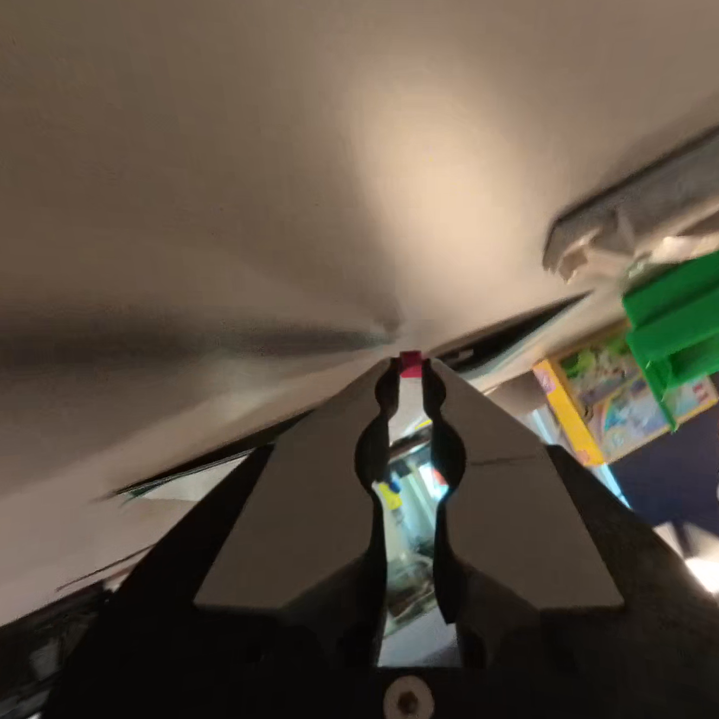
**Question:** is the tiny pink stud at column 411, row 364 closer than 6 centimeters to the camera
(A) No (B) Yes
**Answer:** A

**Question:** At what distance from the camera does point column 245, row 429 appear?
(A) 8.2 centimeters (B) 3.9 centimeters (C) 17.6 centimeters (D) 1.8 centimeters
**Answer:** C

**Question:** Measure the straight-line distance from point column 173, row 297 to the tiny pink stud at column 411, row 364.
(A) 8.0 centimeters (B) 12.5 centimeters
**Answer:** A

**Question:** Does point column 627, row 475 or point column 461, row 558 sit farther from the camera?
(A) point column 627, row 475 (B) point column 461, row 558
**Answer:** A

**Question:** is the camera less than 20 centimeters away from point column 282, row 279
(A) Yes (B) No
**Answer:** A

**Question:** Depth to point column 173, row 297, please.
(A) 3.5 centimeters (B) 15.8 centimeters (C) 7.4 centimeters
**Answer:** C

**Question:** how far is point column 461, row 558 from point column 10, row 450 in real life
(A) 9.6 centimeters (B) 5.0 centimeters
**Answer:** A

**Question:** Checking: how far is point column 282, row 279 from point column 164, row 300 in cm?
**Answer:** 1.9 centimeters

